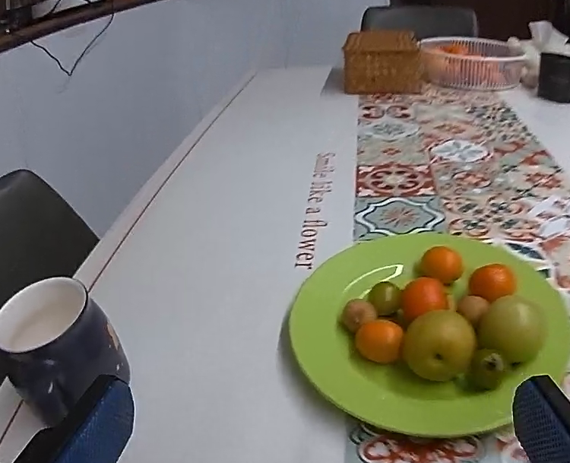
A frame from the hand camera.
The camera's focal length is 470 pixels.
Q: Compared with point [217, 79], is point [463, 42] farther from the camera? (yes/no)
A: no
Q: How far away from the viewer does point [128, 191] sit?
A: approximately 1468 millimetres
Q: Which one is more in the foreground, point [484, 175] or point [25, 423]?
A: point [25, 423]
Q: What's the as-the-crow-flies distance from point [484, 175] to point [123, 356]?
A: approximately 479 millimetres
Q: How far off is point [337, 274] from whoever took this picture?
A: approximately 396 millimetres
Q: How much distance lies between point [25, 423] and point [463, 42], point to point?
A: approximately 1163 millimetres
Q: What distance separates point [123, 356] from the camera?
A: approximately 328 millimetres
